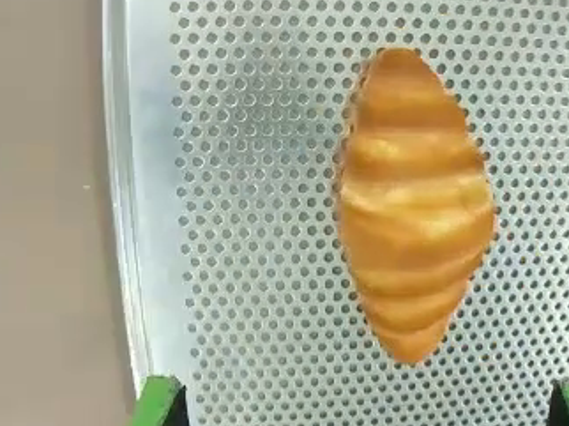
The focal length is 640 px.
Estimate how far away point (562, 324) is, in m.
0.34
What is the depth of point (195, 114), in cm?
27.9
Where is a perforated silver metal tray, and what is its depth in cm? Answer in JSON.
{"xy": [250, 4], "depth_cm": 27.3}
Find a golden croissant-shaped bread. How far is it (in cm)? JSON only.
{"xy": [414, 191], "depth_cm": 26.0}
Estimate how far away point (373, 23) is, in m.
0.28
